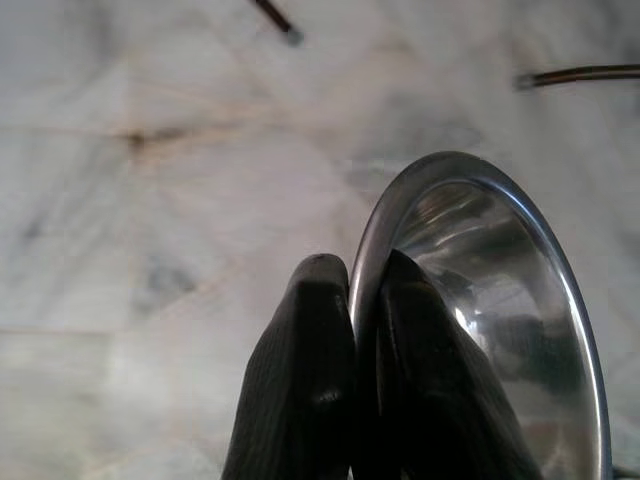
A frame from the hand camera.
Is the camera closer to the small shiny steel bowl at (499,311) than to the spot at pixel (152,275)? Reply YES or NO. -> YES
